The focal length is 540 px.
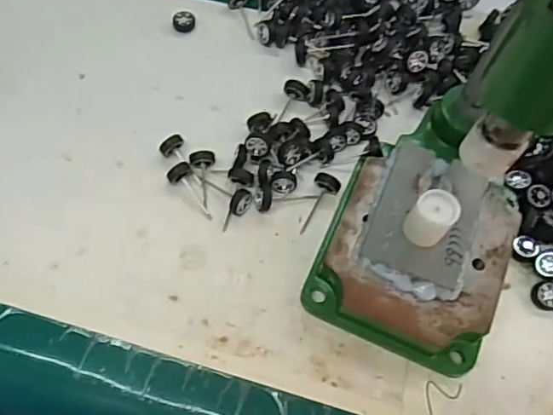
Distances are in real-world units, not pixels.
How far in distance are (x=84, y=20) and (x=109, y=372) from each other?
12.57 inches

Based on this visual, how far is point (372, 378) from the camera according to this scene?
0.362 meters

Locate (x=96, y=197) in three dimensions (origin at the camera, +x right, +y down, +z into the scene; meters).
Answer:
(-0.138, -0.008, 0.404)

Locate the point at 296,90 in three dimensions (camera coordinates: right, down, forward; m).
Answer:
(0.015, -0.094, 0.450)

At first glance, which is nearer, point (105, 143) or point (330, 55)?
point (105, 143)

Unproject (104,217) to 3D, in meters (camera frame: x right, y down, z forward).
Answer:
(-0.130, 0.007, 0.398)

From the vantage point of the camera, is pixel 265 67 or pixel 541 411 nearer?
pixel 541 411

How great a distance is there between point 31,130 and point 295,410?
0.968 feet

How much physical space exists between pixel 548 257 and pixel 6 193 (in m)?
0.392

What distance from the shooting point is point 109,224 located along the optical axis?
39.5 cm

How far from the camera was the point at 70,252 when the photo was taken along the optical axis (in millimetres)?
383

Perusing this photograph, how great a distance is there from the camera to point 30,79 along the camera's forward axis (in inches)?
17.49

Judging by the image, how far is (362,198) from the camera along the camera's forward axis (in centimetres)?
38.8

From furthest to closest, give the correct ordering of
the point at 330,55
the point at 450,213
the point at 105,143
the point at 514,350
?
the point at 330,55 > the point at 105,143 > the point at 514,350 > the point at 450,213

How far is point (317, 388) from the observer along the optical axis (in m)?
0.354

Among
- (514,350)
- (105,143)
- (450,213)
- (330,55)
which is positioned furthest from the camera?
(330,55)

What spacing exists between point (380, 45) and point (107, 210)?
0.252 metres

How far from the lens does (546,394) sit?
36.9cm

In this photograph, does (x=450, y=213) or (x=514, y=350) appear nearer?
(x=450, y=213)

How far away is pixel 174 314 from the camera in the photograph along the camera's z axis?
36.7cm

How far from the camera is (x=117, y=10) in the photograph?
19.37 inches

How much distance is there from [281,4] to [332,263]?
0.818ft

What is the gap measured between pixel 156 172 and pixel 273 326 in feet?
0.486
